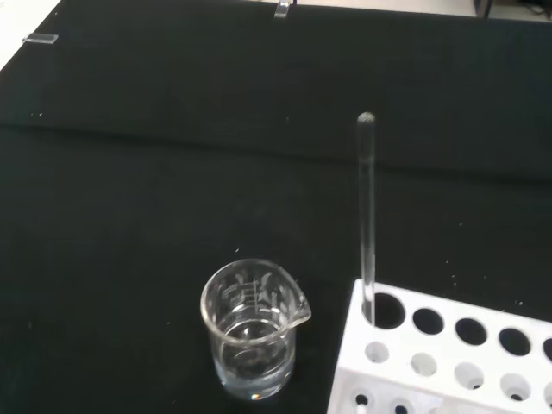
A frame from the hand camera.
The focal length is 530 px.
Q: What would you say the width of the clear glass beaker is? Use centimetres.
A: 7.1cm
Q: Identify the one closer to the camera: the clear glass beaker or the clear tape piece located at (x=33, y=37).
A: The clear glass beaker
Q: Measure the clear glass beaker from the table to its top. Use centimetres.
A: 10.0cm
